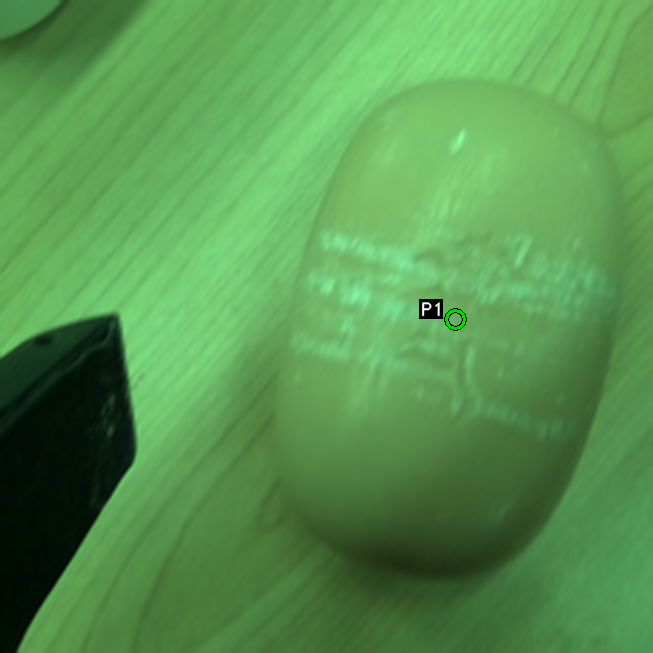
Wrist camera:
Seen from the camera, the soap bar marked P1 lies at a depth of 10.4 cm.
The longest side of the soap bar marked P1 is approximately 9.0 cm.
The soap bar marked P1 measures 5.7 cm across.
